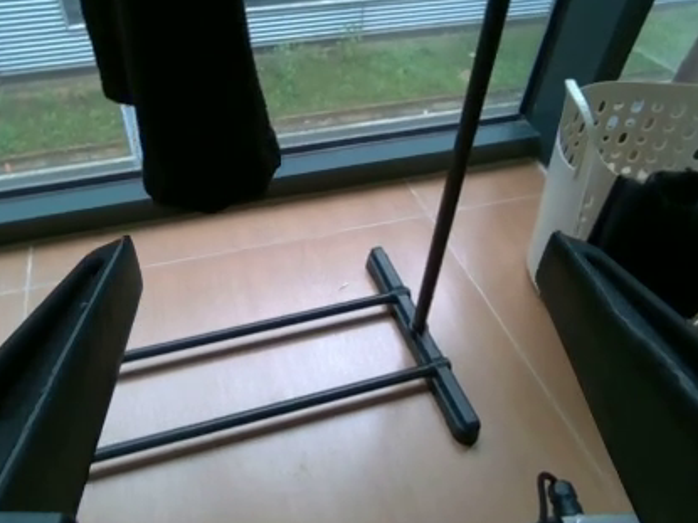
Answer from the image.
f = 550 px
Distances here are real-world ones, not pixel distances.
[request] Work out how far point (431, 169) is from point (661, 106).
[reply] Approximately 46.3 centimeters.
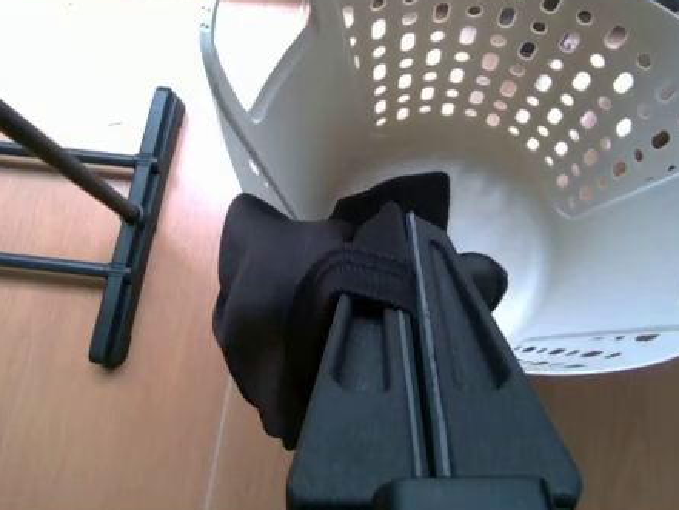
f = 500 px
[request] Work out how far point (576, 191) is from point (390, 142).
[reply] Approximately 26.0 centimeters.
